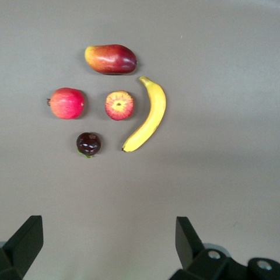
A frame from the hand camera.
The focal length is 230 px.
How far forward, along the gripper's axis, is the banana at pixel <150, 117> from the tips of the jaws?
~39.3cm
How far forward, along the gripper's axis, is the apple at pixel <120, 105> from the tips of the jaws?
~36.6cm
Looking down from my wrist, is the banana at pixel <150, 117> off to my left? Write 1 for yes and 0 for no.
0
